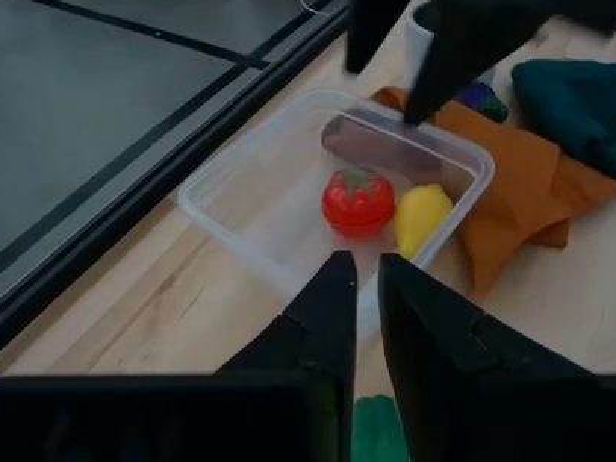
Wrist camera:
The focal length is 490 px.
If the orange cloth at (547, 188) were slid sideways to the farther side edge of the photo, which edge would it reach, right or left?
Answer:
left
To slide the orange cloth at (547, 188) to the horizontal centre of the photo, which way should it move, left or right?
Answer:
left
